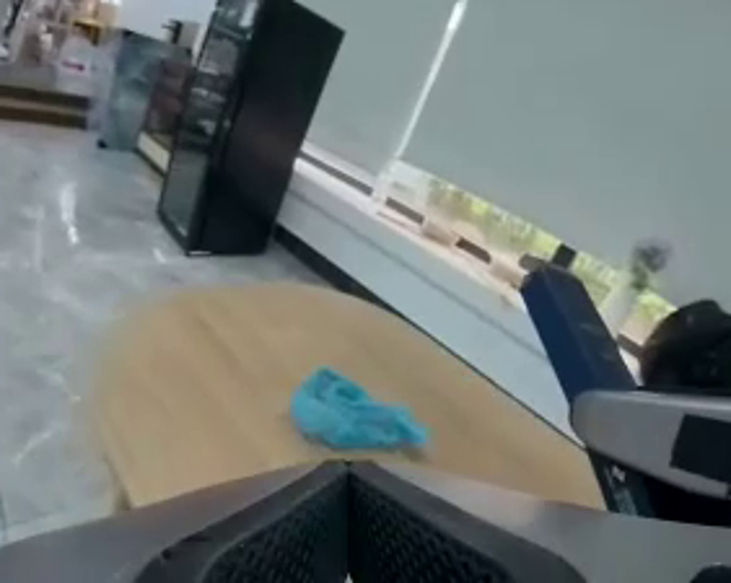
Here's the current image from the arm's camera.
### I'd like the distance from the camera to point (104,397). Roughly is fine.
Around 28 centimeters

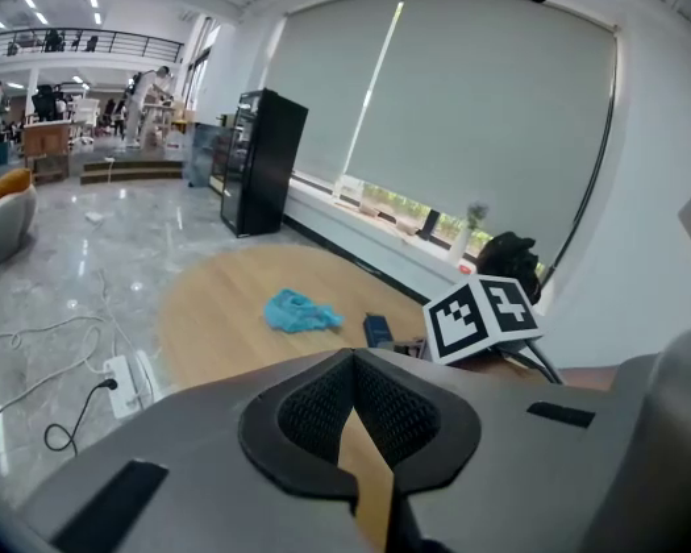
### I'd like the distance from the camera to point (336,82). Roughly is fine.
Around 128 centimeters

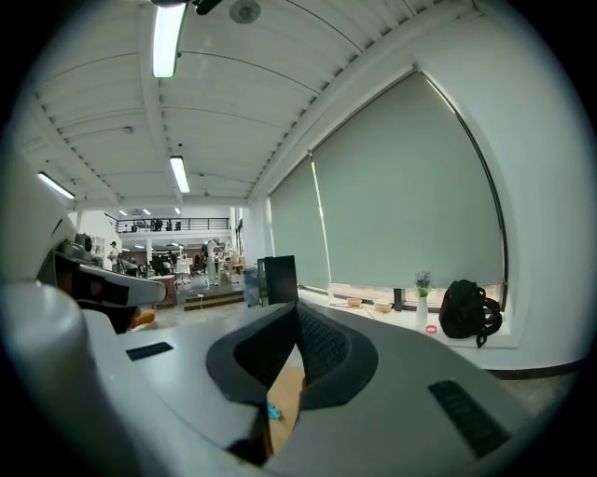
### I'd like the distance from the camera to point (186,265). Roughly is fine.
Around 418 centimeters

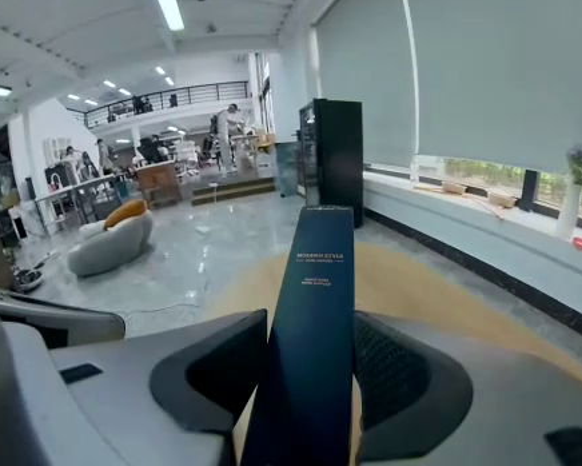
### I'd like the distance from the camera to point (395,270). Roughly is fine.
Around 42 centimeters

